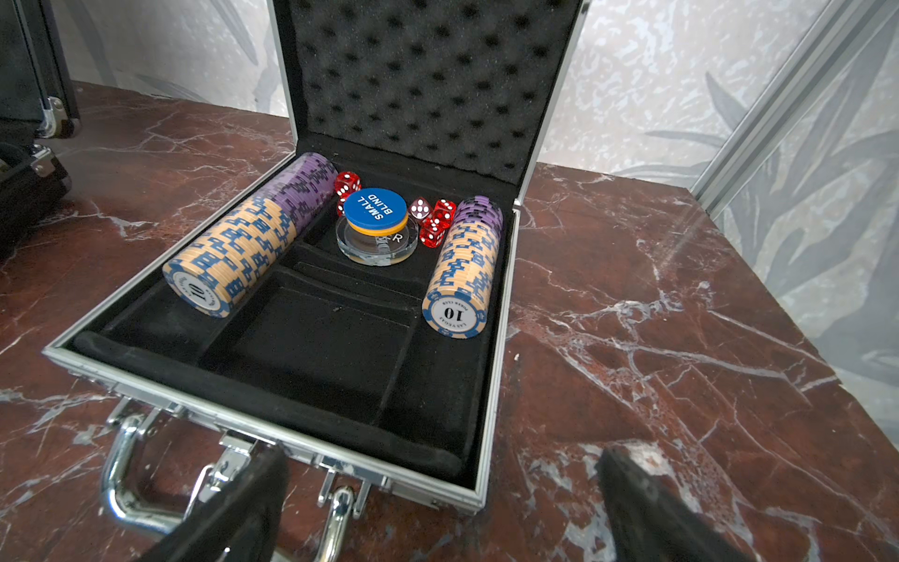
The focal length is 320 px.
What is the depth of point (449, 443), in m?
0.16
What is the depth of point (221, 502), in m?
0.07
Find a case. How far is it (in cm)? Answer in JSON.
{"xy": [423, 86], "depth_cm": 23.9}
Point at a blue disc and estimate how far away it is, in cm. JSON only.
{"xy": [376, 209], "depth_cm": 24.6}
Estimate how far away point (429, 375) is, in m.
0.19
